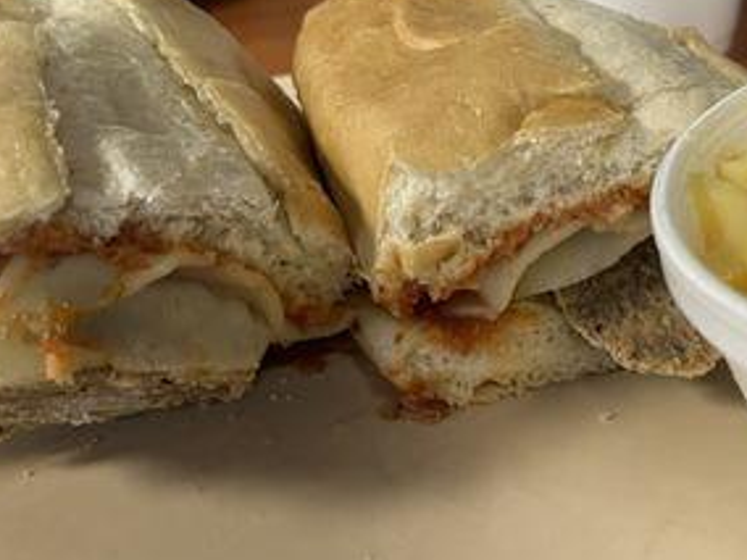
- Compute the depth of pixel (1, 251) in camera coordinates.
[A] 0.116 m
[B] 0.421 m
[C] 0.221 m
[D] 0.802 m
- B
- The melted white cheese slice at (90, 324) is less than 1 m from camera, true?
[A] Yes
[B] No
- A
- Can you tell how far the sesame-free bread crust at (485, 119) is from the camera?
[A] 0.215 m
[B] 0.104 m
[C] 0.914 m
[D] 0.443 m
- D
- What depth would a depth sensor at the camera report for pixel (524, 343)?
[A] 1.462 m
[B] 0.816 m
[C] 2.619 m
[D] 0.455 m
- D
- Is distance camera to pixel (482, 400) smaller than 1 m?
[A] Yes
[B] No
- A
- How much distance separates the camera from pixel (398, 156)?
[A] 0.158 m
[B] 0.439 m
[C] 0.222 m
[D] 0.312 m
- B
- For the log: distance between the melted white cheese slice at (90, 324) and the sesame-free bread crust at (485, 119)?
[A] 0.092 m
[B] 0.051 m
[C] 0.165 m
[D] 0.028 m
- A
